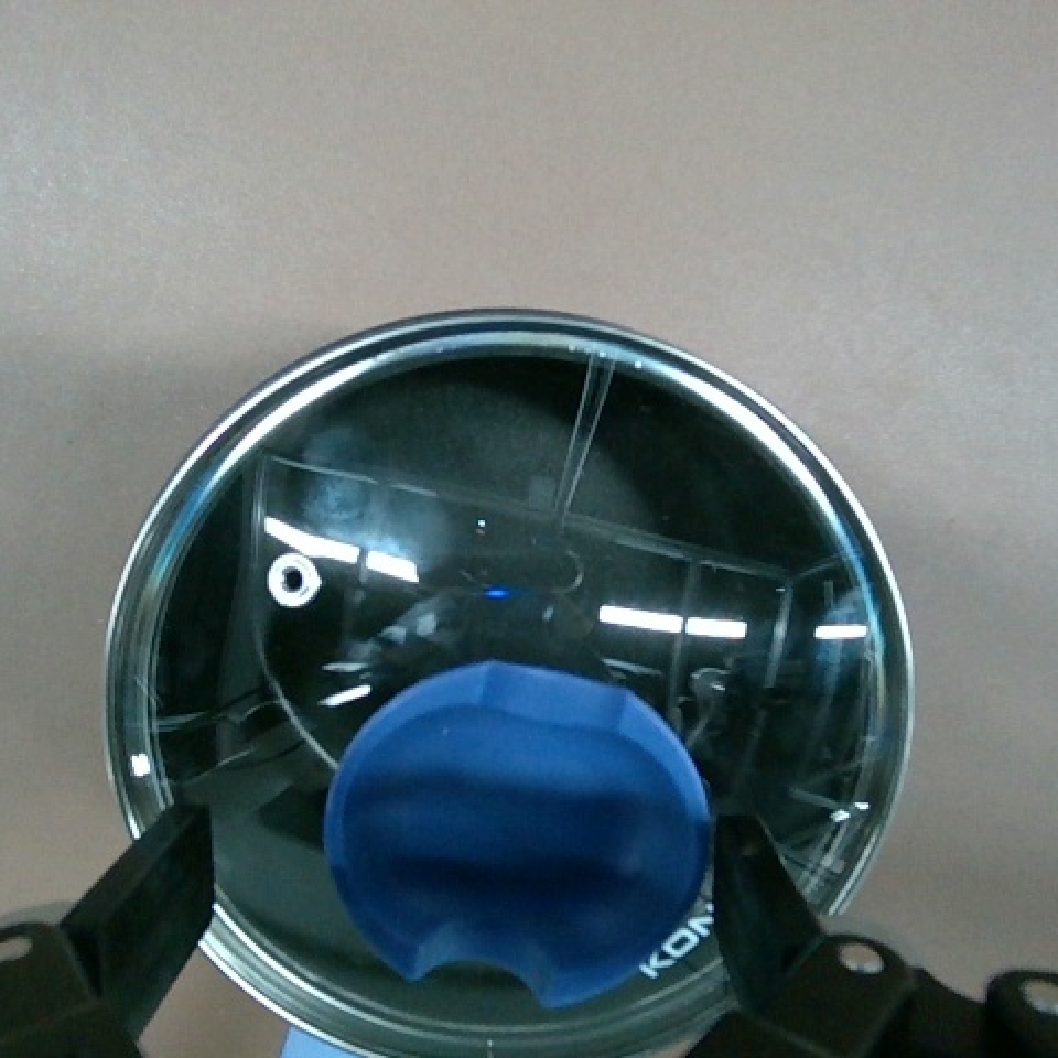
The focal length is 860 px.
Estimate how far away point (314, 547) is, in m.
0.198
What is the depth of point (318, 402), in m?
0.176
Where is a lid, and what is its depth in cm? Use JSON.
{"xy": [519, 490], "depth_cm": 20.9}
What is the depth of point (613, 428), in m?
0.203
